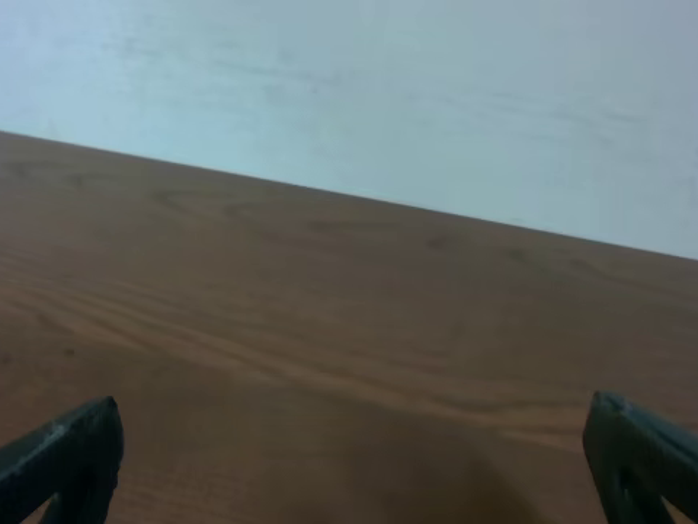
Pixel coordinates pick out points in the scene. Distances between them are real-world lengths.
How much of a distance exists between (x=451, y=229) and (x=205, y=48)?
0.369 m

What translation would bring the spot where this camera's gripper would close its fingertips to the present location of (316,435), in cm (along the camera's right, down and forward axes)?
(-2.0, 7.3, 19.8)

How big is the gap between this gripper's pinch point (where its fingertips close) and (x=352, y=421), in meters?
0.222

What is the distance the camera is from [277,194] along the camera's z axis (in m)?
0.593

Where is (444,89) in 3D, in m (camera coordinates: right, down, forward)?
(0.109, -0.196, 0.535)

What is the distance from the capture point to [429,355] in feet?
1.208

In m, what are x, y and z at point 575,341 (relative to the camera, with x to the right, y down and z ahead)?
(0.194, 0.068, 0.403)

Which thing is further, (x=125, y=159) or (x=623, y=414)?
(x=125, y=159)

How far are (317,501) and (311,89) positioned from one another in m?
0.457

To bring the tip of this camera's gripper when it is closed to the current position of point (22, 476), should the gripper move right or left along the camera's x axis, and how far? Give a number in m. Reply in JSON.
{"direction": "left", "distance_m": 0.047}

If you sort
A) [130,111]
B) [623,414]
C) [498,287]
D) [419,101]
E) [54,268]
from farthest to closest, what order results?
[130,111], [419,101], [498,287], [54,268], [623,414]

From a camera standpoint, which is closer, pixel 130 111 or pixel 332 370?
pixel 332 370

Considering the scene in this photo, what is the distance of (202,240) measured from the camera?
479 millimetres

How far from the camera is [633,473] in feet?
0.266

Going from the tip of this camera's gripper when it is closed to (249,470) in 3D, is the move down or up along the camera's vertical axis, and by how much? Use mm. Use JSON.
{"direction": "down", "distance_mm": 84}

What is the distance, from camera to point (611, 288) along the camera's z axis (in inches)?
19.09

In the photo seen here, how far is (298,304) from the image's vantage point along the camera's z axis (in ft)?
1.331

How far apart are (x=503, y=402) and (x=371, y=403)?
9.6 centimetres

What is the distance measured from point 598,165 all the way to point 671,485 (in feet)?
1.781

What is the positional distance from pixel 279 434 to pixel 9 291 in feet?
0.858

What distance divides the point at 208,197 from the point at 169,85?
0.162m

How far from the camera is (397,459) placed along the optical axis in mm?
285

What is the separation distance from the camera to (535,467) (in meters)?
0.291

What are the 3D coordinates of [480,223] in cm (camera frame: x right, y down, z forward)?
(16.3, -4.8, 58.6)

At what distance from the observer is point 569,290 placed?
0.475m

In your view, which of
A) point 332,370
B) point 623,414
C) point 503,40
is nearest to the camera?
point 623,414
